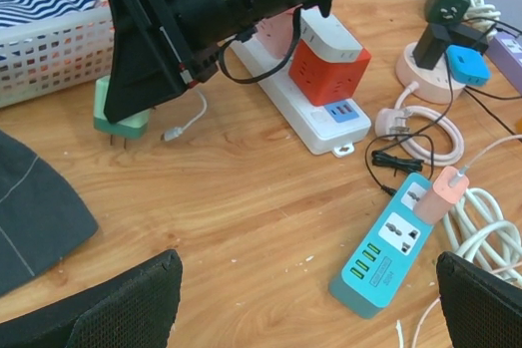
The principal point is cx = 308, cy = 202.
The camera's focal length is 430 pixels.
### Using the camera axes x forward, y right, z down, what are the x, y, z coordinates of the long white power strip in centimeters?
(46.9, 2.5, -8.3)

### With x forward, y right, z down as the camera axes, give the position of the pink plug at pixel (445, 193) relative to the gripper's fingertips in centimeters.
(23.9, 12.5, -2.6)

